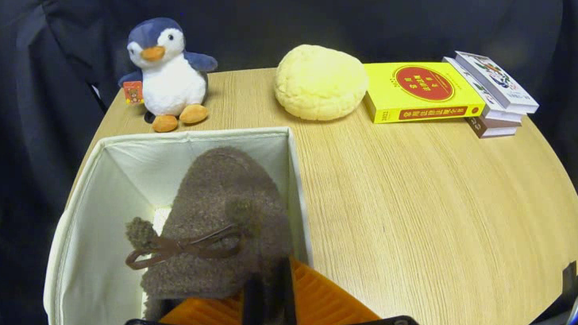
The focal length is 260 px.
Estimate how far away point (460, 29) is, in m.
0.524
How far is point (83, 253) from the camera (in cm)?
16.9
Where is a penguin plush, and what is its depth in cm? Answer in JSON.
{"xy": [172, 71], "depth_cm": 40.8}
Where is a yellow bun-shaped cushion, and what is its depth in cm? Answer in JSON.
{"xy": [321, 83], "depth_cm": 39.5}
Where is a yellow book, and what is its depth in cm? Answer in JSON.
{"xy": [419, 91], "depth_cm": 45.6}
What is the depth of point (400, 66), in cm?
52.3
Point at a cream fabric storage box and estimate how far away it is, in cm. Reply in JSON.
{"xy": [137, 164], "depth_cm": 25.6}
